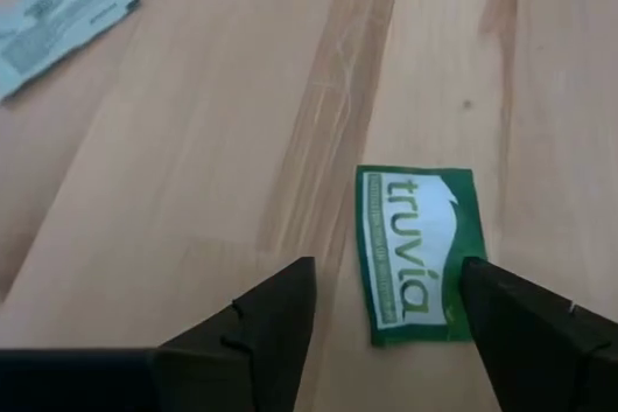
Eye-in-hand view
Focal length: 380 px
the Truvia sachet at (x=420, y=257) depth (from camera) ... 103 mm
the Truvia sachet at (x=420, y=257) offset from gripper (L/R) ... 9 mm to the right
